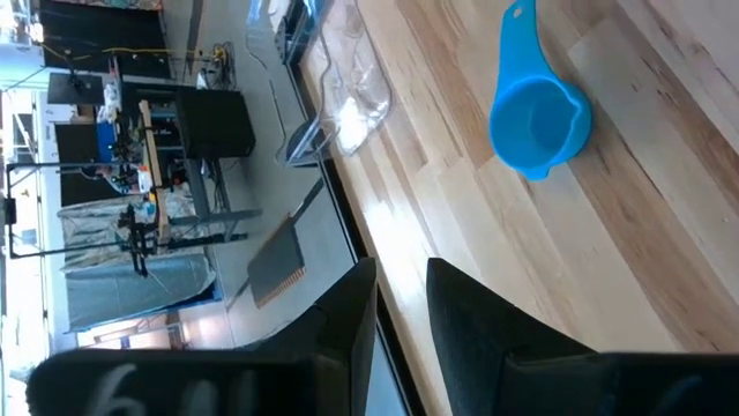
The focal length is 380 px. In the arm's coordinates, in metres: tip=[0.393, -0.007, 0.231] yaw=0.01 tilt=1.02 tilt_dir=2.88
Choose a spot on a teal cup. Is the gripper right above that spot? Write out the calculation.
Teal cup: at (537, 110)
Spot straight below the gripper: (707, 215)
Offset right in the image ≈ -0.114 m
Offset up in the image ≈ 0.079 m
Image right, in the arm's axes = (cos(yaw), sin(yaw)) = (cos(0.01), sin(0.01)) = (1.000, 0.010)
Image up, in the arm's axes = (-sin(yaw), cos(yaw)) = (-0.010, 1.000)
Move = offset right × image right + offset up × image up = -0.114 × (1.000, 0.010) + 0.079 × (-0.010, 1.000) = (-0.115, 0.078) m
New position = tip + move = (0.393, -0.007) + (-0.115, 0.078) = (0.278, 0.071) m
Distance to move = √((-0.115)² + 0.078²) = 0.139 m
Lined up (within 0.02 m)? 0.139 ≥ 0.02, so no
